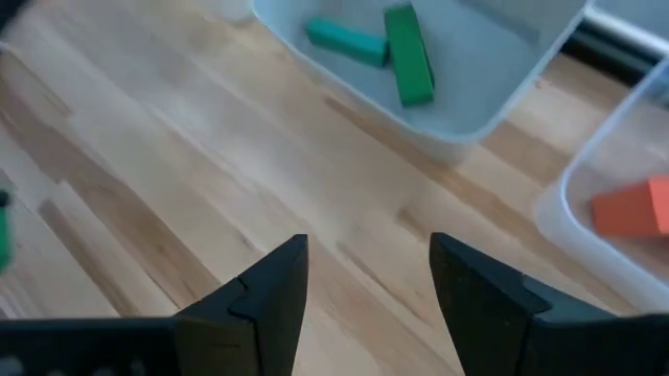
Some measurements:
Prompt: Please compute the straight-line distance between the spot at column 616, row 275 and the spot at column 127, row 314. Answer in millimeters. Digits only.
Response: 393

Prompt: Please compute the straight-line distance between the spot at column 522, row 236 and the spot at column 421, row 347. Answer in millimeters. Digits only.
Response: 109

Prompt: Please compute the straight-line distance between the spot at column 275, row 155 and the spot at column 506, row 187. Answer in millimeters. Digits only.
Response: 192

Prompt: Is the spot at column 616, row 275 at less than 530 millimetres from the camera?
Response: yes

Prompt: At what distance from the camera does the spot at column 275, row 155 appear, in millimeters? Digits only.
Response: 303

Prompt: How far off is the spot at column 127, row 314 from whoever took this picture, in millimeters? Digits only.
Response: 303

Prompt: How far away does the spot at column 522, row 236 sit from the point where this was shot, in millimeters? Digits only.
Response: 246

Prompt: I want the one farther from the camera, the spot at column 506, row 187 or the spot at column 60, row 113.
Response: spot at column 60, row 113

